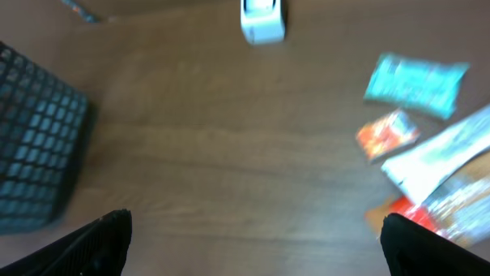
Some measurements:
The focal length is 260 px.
For alignment with the teal packet, what lateral step should the arm take (cm)? Tell me briefly. 24.9 cm to the right, approximately.
Looking down the gripper's axis, how far ahead of the tips is the teal packet (cm)? Tell me briefly. About 33.6 cm.
